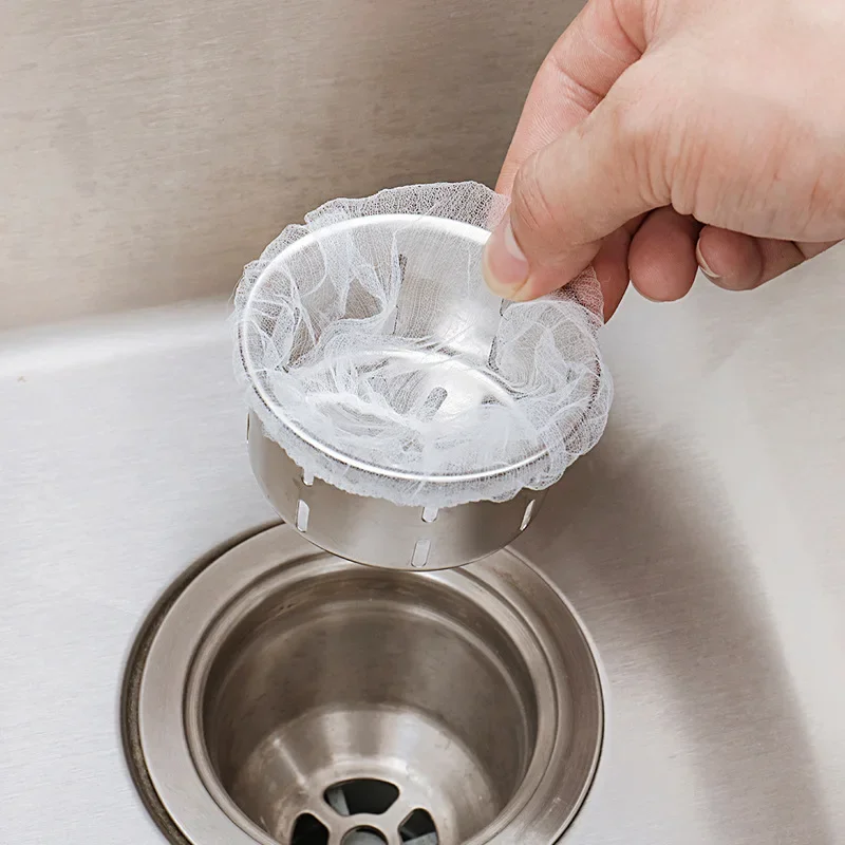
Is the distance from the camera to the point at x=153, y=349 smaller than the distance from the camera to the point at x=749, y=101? no
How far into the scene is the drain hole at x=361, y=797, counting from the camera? 16.5 in
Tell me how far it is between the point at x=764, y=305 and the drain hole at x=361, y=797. 6.7 in
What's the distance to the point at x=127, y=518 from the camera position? 15.7 in
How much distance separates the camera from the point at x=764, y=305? 17.9 in
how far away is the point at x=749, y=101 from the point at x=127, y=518 7.1 in
